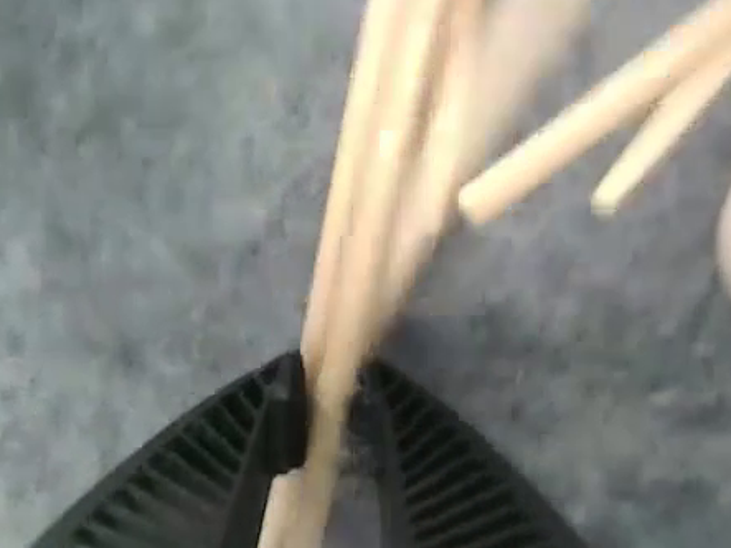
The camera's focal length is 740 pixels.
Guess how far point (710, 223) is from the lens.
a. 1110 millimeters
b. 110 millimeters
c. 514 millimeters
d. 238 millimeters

b

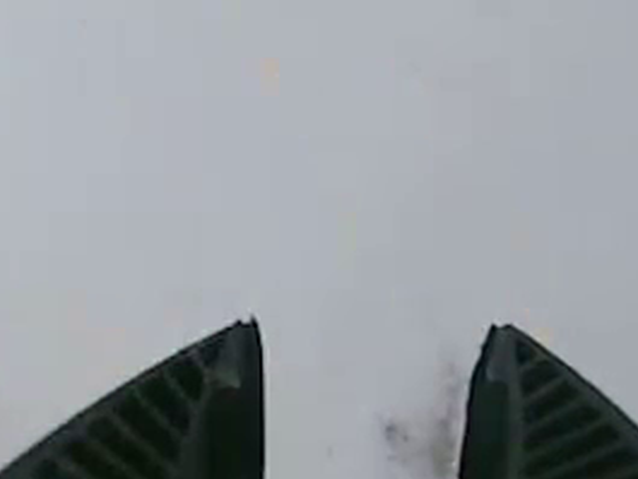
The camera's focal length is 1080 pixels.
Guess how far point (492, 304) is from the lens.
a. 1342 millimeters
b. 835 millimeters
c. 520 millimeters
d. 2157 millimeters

c

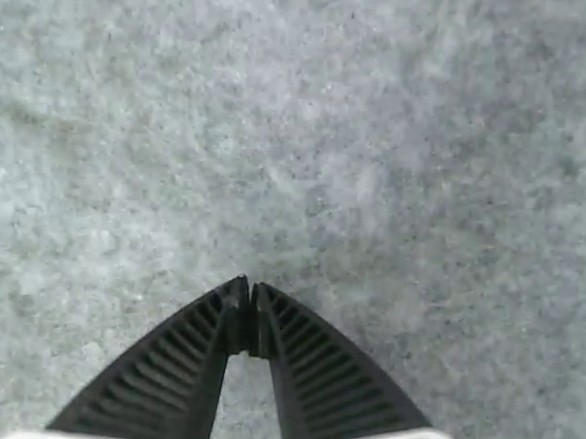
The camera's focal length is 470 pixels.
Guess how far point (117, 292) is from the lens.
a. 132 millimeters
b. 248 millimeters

a

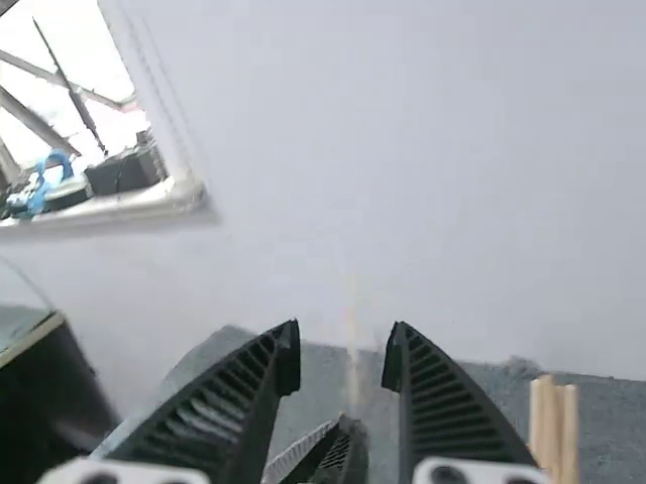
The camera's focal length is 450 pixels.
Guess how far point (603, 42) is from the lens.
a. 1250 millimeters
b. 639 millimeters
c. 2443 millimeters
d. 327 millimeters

d

